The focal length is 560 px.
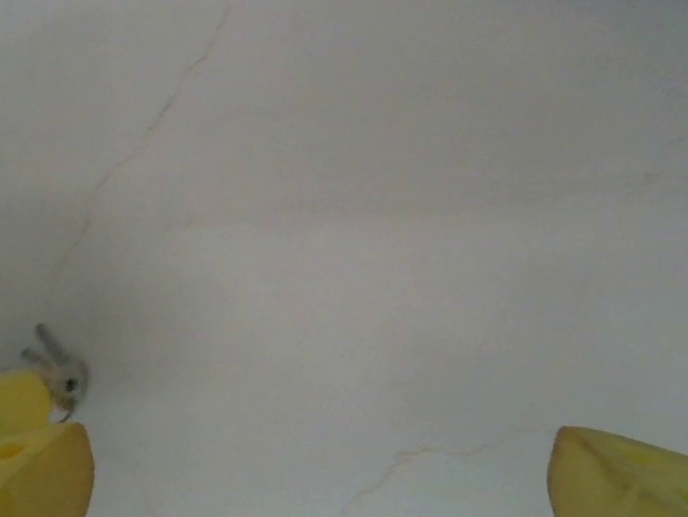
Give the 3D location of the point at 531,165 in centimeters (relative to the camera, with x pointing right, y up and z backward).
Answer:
(6.0, 3.0, -18.3)

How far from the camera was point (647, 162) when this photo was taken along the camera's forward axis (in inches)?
6.81

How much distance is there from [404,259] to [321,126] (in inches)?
2.31

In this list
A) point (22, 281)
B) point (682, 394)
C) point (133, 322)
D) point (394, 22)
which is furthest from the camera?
point (22, 281)

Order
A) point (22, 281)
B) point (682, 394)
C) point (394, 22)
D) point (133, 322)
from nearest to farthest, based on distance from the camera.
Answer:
1. point (682, 394)
2. point (394, 22)
3. point (133, 322)
4. point (22, 281)

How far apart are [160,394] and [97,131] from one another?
0.388ft

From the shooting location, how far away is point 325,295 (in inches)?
7.98

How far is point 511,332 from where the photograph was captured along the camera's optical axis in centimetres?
18.2

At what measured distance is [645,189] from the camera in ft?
0.566

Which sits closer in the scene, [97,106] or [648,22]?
[648,22]

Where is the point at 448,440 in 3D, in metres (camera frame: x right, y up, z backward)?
(0.034, -0.059, -0.186)

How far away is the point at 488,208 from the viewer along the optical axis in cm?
18.7

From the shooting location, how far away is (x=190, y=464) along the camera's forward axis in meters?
0.216

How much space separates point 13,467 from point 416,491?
0.467 ft

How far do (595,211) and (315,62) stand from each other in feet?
0.366

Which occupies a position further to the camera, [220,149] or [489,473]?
[220,149]

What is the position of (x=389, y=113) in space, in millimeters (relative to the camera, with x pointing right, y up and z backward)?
(16, 51, -200)

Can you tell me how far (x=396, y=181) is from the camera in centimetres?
19.7

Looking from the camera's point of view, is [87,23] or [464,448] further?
[87,23]

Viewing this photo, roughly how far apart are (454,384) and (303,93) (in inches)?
4.64

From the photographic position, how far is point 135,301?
0.753ft

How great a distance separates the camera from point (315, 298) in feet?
0.669

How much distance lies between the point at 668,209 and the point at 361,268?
0.096 m
